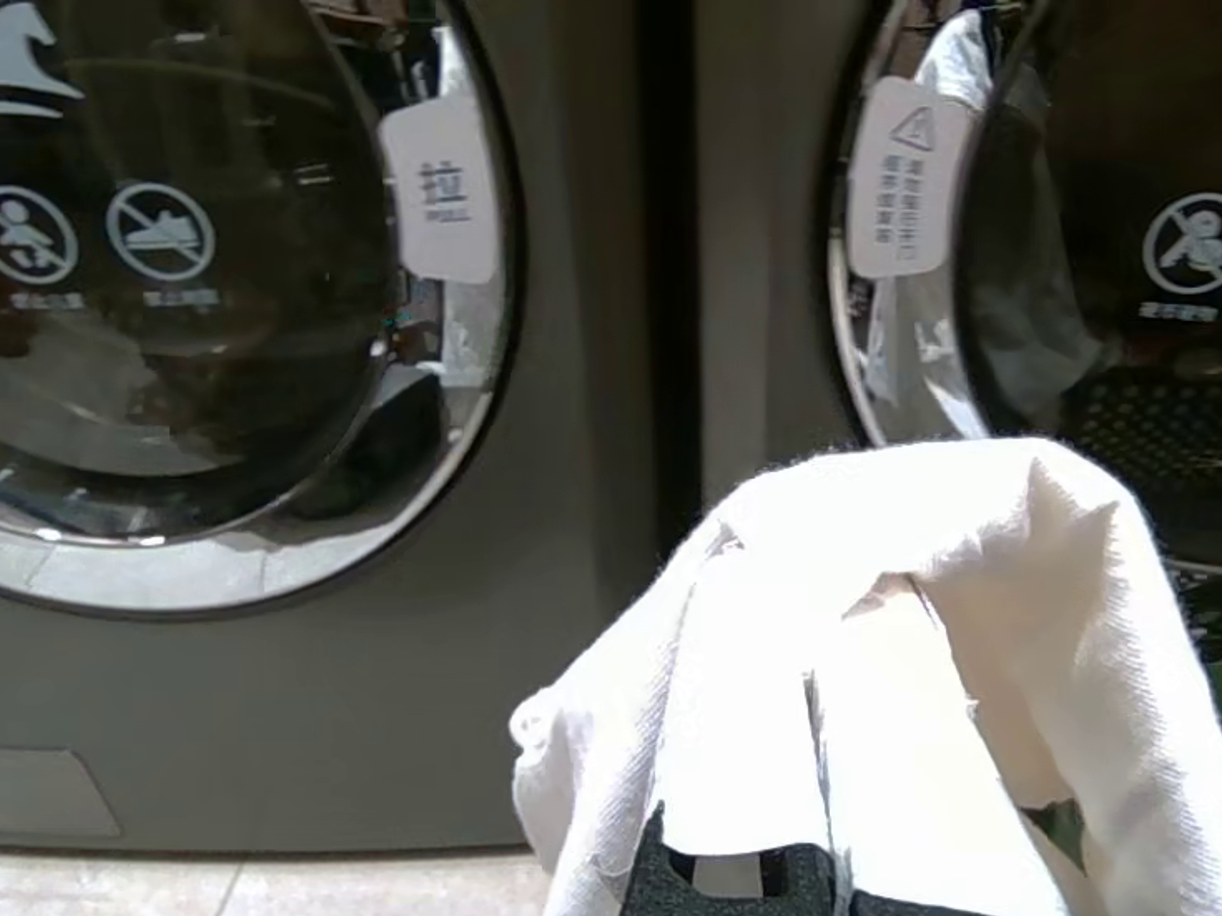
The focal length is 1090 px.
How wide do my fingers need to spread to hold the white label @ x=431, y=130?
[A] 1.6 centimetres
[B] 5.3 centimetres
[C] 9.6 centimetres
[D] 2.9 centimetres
B
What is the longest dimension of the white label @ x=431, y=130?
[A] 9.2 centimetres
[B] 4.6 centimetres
A
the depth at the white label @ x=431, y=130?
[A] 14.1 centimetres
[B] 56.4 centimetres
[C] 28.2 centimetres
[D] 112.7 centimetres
B
